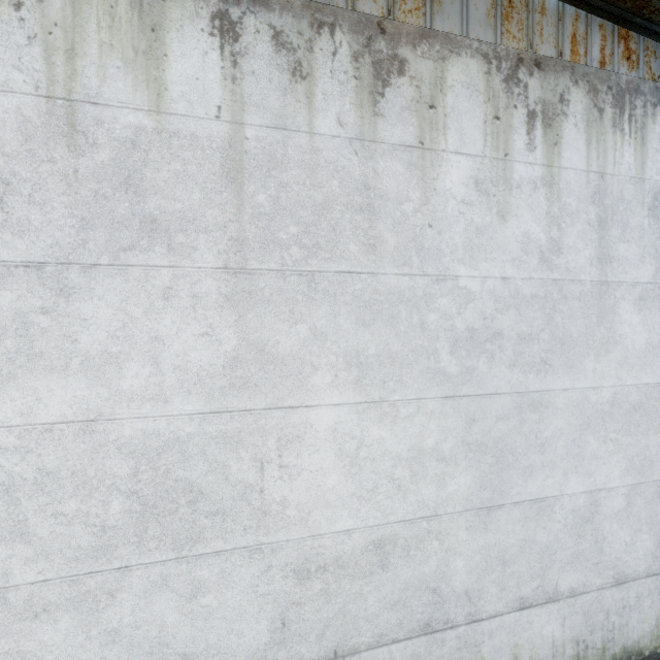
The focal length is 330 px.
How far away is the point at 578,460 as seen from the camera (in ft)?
13.8

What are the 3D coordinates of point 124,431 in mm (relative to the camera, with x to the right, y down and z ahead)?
(-1837, 907, 2947)

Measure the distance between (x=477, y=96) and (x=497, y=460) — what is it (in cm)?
423

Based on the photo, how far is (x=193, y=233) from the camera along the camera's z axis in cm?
306

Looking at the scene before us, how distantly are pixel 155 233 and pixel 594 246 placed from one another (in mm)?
5117

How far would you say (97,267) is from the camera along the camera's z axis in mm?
2877

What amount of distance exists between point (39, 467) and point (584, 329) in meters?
5.98

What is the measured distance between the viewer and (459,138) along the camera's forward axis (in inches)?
147

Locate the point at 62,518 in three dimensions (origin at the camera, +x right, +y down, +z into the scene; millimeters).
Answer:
(-2305, 1621, 2842)

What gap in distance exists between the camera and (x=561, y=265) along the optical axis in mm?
4094

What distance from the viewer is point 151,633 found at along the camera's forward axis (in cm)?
303

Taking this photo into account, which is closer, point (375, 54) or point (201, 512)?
point (201, 512)

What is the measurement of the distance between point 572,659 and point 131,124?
25.9 ft

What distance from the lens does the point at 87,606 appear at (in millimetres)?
2896

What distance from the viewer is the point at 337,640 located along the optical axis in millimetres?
3463

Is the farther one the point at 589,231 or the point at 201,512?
the point at 589,231

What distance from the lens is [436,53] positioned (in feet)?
11.9

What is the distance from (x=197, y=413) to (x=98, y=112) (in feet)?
9.11

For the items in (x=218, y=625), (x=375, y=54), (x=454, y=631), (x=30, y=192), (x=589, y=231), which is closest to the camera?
(x=30, y=192)

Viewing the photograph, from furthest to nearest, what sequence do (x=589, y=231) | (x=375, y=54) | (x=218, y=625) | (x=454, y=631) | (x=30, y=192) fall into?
(x=589, y=231) → (x=454, y=631) → (x=375, y=54) → (x=218, y=625) → (x=30, y=192)

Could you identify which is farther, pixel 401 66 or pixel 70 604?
pixel 401 66

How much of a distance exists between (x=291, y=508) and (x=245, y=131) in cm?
373

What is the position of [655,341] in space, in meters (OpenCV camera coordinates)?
(4.44, 0.16, 4.50)
